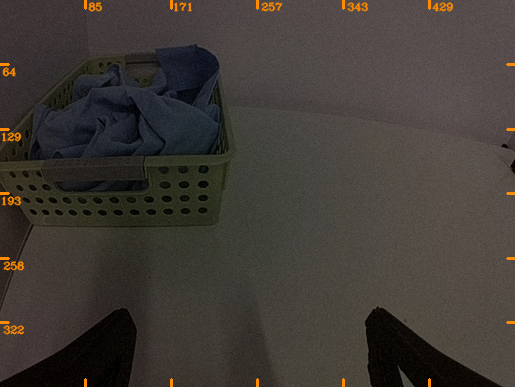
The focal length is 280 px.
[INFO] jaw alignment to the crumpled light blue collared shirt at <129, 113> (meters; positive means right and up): -0.10, +0.05
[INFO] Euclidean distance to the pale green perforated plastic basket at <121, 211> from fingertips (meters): 0.17
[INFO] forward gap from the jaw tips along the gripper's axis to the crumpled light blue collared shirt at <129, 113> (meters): 0.16
